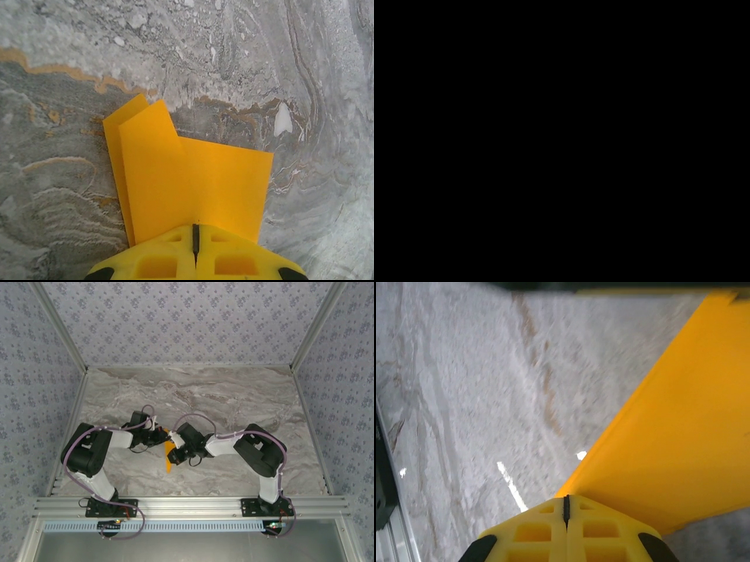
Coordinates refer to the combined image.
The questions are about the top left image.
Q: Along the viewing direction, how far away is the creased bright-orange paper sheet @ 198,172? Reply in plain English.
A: Roughly 90 millimeters from the viewpoint.
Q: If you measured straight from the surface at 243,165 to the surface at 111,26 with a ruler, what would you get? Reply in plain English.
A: Just about 74 millimeters.
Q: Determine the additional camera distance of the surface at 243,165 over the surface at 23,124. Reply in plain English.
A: The surface at 243,165 is farther by 55 millimeters.
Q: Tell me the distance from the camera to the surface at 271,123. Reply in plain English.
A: Roughly 132 millimeters from the viewpoint.
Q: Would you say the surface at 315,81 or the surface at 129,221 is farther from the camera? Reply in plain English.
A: The surface at 315,81.
